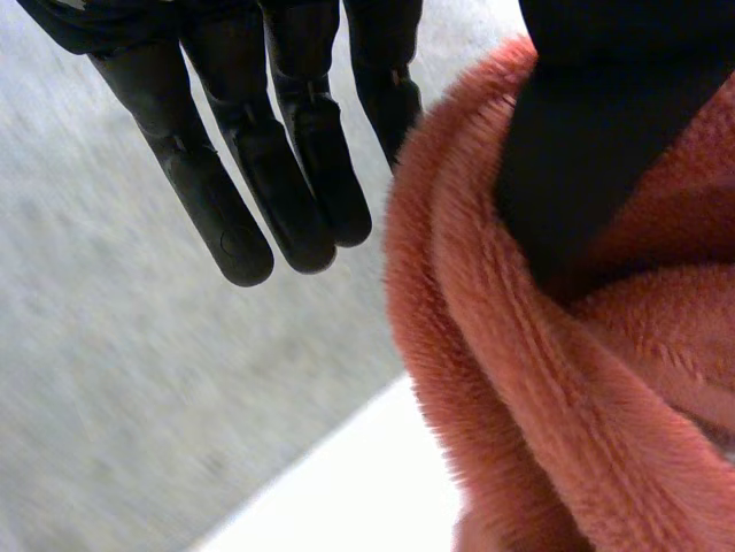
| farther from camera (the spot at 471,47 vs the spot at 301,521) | spot at 471,47 |
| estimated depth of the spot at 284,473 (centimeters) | 66 |
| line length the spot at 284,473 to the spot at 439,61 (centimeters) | 115 |
